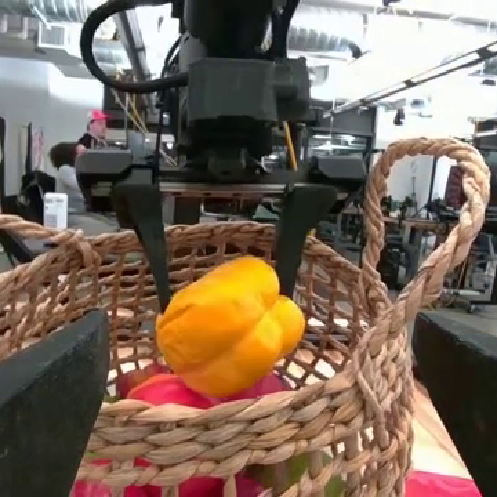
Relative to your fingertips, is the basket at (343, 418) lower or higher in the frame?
lower

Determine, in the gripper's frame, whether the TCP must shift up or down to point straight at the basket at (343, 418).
down

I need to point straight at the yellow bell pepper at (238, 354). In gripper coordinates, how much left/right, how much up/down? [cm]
0.5 cm left, then 7.2 cm down

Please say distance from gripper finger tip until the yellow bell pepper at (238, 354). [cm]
about 12.1 cm

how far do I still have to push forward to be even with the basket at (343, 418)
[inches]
about 1.1 in

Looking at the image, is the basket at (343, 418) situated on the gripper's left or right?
right

